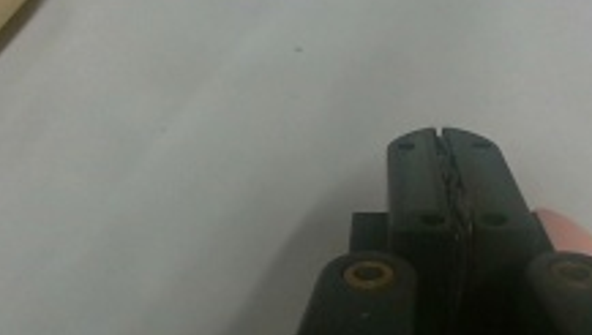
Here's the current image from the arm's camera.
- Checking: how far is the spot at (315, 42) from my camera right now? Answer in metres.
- About 0.143m
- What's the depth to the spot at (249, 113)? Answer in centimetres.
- About 14.1cm
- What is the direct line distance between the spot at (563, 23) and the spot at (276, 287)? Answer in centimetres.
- About 9.0cm
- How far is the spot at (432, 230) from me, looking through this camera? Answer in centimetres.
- About 7.8cm
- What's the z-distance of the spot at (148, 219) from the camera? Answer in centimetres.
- About 13.8cm
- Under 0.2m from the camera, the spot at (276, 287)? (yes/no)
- Yes
